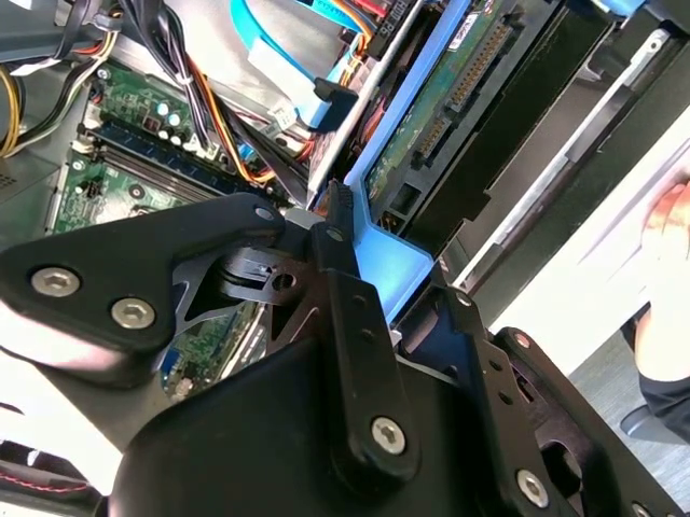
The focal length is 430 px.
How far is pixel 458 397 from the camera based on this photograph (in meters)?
0.09

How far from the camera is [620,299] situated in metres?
0.42

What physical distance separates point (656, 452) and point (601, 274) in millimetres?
2144

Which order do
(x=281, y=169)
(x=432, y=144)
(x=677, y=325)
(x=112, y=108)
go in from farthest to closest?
(x=677, y=325) → (x=112, y=108) → (x=281, y=169) → (x=432, y=144)

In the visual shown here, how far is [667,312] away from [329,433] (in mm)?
479

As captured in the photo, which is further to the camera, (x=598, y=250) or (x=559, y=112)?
(x=598, y=250)

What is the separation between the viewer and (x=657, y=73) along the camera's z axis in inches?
5.96

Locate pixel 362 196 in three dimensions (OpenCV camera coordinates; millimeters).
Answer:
(7, -20, 147)

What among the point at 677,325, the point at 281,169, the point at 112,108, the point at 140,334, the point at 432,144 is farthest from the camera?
the point at 677,325

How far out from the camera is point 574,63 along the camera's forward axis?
4.49 inches

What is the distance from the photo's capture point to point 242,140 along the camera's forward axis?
0.880ft

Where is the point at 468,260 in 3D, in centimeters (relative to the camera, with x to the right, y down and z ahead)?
(5.9, 0.2, 20.0)

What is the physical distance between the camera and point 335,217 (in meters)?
0.13

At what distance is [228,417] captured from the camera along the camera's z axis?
61 millimetres

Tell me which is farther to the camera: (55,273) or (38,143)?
(38,143)

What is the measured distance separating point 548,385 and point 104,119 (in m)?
0.32

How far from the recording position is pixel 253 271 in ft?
0.36

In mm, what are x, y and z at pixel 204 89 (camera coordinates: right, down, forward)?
(-80, -95, 244)

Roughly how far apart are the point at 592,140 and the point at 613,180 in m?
0.02

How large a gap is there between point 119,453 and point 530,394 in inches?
3.59

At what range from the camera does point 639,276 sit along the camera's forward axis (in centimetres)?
40.8

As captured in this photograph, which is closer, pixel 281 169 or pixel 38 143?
pixel 281 169
